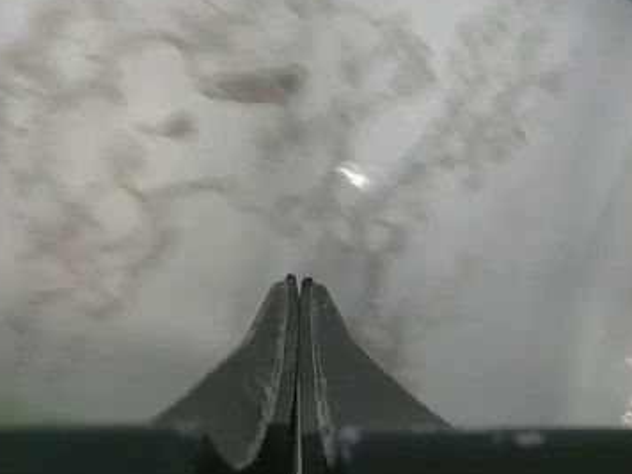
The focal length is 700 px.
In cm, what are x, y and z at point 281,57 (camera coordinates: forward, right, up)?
(15.7, -0.8, 4.1)

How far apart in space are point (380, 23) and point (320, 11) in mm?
14

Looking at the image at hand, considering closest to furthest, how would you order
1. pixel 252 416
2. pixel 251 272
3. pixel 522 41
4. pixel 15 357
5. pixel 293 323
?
pixel 252 416
pixel 293 323
pixel 522 41
pixel 251 272
pixel 15 357

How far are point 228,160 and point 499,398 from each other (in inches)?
3.16

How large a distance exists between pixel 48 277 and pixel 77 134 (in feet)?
0.126

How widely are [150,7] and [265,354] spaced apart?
10.3 centimetres

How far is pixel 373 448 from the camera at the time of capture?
34 mm

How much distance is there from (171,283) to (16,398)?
0.190ft

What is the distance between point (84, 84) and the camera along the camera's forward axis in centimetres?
17.5

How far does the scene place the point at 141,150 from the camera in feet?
0.559

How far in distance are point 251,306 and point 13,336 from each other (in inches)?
2.78

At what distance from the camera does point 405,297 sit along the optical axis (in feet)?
0.498

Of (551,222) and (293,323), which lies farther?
(551,222)

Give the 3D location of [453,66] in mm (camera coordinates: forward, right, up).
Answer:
(146, 29, 36)

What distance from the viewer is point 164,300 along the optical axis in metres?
0.171

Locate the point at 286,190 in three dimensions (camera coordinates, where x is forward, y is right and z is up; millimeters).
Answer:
(159, -7, 11)

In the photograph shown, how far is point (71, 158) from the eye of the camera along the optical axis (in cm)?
17.7

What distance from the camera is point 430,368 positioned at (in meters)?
0.151

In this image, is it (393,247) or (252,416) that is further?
(393,247)

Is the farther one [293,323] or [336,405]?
[293,323]

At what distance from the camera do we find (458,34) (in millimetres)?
145

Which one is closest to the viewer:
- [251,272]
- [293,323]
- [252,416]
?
[252,416]

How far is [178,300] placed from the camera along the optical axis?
0.170 metres
